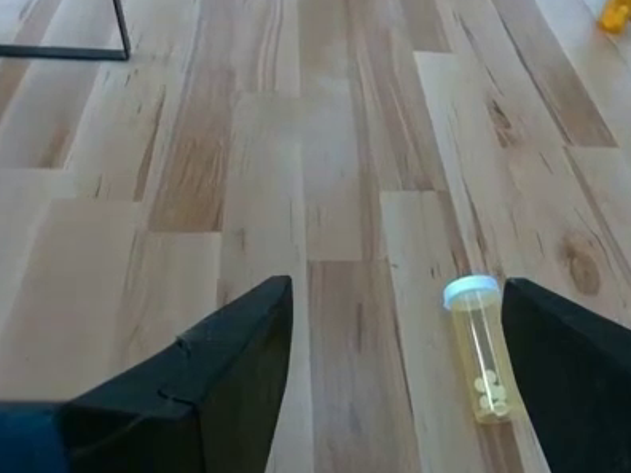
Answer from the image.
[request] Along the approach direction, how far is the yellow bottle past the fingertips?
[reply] approximately 0.116 m
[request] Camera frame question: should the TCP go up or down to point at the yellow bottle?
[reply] down
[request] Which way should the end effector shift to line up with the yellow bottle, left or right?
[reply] right
